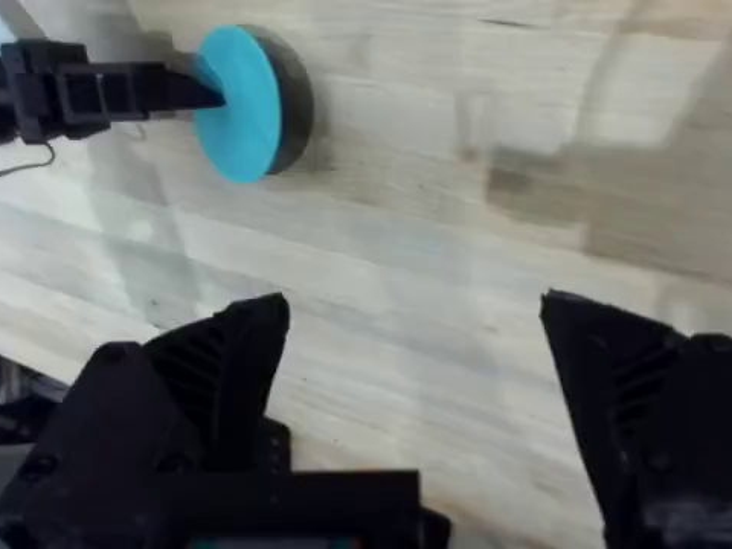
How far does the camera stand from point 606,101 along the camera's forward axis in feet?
1.06

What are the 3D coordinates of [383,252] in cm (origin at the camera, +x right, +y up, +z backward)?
(1.4, 1.7, -43.6)

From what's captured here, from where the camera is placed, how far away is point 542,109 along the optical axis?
1.123ft

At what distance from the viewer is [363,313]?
46.6 centimetres

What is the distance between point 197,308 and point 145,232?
8.8 cm

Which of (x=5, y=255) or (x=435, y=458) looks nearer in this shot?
(x=435, y=458)

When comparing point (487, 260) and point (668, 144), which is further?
point (487, 260)

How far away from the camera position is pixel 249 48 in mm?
405

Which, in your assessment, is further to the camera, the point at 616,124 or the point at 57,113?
the point at 57,113

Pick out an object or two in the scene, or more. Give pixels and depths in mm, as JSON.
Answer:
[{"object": "turquoise plate", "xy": [240, 104], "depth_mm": 428}]

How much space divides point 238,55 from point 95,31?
168 millimetres

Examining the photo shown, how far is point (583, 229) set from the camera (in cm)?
35.6

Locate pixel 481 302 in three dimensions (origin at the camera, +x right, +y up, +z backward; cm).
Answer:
(8.6, -2.1, -41.1)

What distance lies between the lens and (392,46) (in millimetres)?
375

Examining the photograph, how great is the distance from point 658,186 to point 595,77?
0.08 metres

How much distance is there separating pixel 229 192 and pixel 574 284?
0.29 metres

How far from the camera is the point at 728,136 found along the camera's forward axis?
11.79 inches

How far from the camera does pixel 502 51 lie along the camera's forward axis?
342mm
